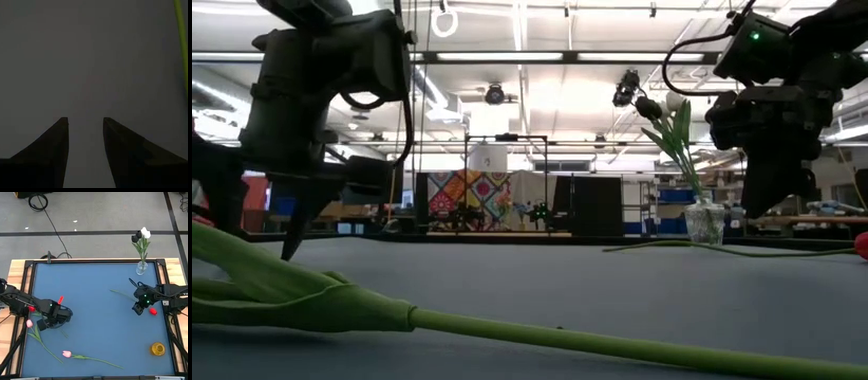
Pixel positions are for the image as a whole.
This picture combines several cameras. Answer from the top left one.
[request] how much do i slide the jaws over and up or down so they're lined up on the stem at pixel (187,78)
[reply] right by 0.077 meters, then up by 0.023 meters
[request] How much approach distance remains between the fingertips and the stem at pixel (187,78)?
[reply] 0.027 meters
